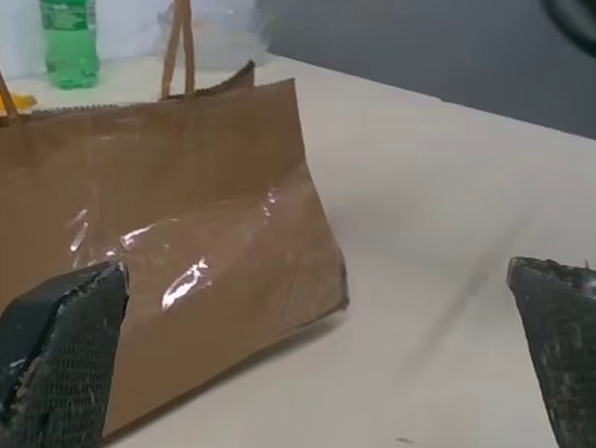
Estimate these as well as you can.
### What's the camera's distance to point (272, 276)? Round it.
11 inches

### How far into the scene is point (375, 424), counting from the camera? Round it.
10 inches

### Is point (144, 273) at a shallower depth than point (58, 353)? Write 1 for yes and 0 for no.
0

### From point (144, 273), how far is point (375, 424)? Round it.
5 inches

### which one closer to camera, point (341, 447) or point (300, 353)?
point (341, 447)

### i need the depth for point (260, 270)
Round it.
11 inches

